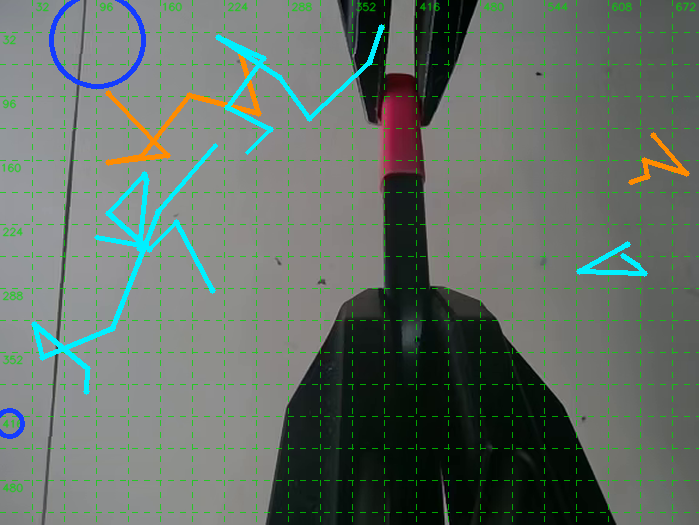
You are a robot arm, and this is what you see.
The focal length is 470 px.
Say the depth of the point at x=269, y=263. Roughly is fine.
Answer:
approx. 7in
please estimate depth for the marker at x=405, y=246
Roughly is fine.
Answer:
approx. 4in
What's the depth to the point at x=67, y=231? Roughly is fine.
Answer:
approx. 9in
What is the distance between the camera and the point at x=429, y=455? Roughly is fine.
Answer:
approx. 3in
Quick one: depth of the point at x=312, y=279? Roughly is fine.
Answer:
approx. 7in
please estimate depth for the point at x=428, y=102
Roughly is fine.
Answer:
approx. 4in
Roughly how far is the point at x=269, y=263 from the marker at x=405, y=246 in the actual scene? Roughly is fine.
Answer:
approx. 4in
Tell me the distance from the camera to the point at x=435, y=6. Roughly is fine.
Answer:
approx. 4in
